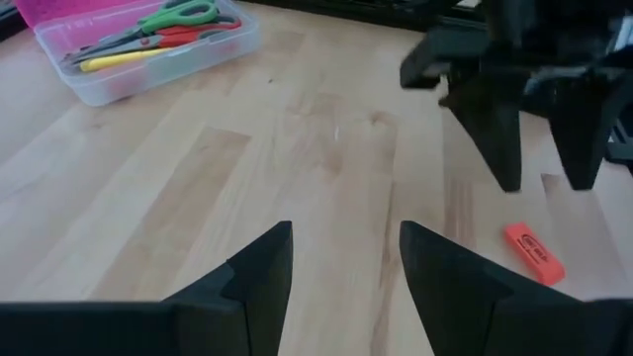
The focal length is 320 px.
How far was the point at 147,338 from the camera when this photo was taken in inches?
1.43

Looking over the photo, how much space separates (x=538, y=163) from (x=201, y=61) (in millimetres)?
377

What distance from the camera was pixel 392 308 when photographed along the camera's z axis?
21.7cm

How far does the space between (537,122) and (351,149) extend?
0.729 ft

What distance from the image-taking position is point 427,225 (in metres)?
0.26

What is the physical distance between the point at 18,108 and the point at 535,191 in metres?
0.51

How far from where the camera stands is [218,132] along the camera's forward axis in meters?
0.31

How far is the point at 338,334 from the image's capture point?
0.671ft

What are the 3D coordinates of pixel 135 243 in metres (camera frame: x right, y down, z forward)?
(-0.136, 0.046, 0.235)

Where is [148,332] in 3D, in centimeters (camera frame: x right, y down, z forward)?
(-1.9, 1.7, 3.6)

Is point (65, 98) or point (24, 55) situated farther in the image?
point (24, 55)

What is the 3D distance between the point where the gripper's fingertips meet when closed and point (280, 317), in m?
0.04

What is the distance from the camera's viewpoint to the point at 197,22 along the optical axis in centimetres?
38.6

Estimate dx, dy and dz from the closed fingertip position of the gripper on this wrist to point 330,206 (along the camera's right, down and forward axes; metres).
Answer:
(0.000, 0.002, 0.158)

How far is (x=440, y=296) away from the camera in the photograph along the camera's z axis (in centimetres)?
7.9

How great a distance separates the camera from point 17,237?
232 millimetres

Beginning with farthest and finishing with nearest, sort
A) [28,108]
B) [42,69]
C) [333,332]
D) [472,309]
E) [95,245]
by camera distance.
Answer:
1. [42,69]
2. [28,108]
3. [95,245]
4. [333,332]
5. [472,309]

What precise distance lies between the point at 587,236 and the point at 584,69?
0.465 ft

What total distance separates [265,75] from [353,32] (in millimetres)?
166

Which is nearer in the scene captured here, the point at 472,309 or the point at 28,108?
the point at 472,309

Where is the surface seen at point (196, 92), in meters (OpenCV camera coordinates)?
(-0.135, -0.098, 0.351)

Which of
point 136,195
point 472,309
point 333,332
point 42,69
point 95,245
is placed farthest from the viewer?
point 42,69

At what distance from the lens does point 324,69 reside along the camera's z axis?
394 mm

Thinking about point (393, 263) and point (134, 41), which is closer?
point (393, 263)

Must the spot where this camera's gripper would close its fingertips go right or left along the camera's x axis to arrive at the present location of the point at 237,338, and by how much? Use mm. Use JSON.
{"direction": "left", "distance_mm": 24}

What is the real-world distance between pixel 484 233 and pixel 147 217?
0.27m

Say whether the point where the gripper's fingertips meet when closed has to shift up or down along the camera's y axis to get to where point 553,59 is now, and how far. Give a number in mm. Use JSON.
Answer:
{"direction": "up", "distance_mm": 95}
